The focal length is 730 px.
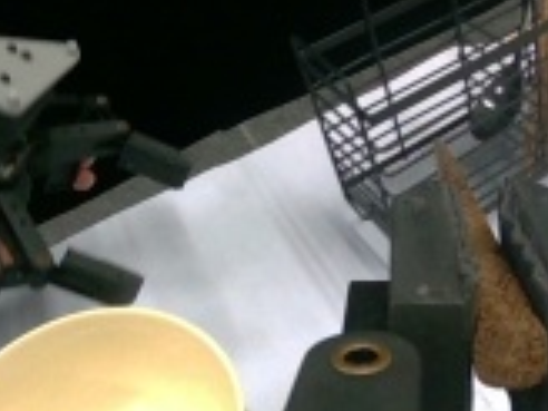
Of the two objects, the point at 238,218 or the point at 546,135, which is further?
the point at 238,218

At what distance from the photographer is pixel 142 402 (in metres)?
0.360

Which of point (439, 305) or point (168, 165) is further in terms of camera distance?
point (168, 165)

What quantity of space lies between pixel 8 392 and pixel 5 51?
6.21 inches

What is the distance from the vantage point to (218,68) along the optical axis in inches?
54.20

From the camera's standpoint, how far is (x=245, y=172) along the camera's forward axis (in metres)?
0.547

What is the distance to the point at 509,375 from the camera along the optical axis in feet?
0.252

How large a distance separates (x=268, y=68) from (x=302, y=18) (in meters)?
0.115

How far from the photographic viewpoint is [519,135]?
436mm

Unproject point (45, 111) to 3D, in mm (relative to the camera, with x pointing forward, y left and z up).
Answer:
(436, 124, 53)

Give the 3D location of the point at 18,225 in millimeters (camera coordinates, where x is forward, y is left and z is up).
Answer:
(386, 122, -10)

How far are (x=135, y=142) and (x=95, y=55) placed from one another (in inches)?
34.77

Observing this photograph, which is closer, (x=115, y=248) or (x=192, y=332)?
(x=192, y=332)

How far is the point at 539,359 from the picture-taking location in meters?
0.075

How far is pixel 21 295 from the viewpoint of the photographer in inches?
20.45

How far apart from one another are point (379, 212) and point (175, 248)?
0.143 metres

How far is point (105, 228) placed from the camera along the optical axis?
545 mm
